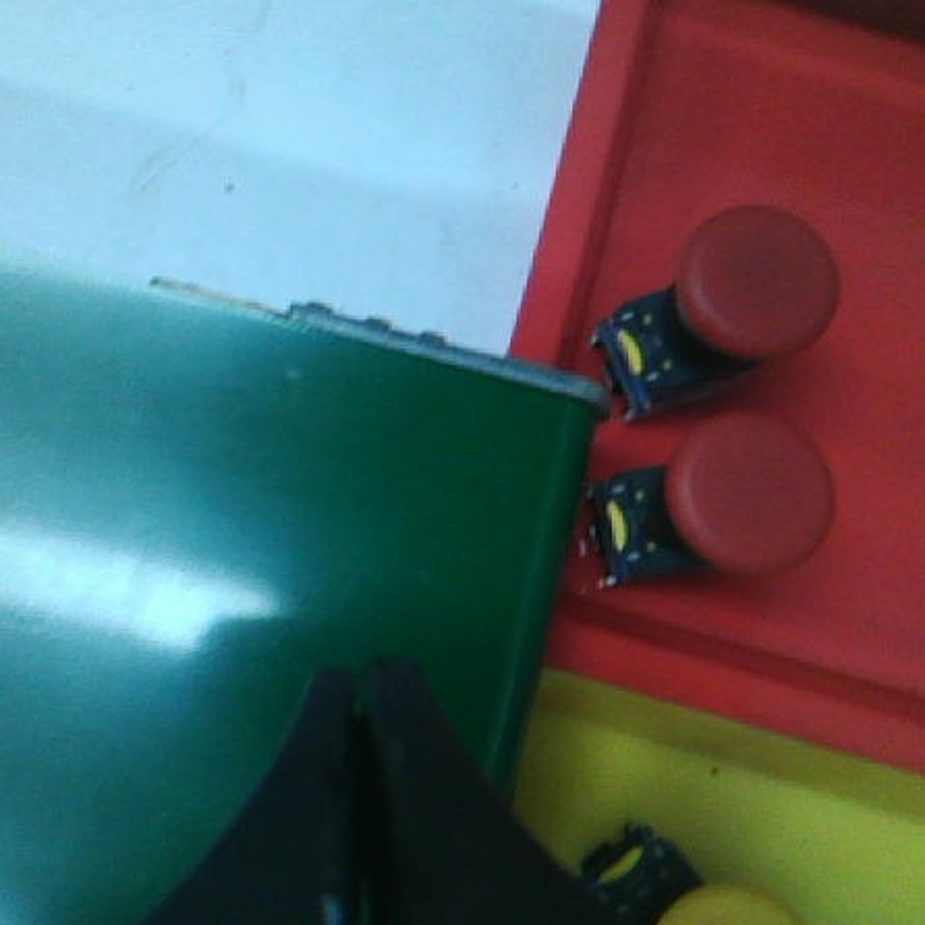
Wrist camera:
Give your best guess for how wide the red button at (749, 490) is. 3.7 cm
How far away does the red button at (749, 490) sit from the point where this was shot? 23.5 cm
how far is it the red button at (749, 490) to the red tray at (884, 652) 10.8 cm
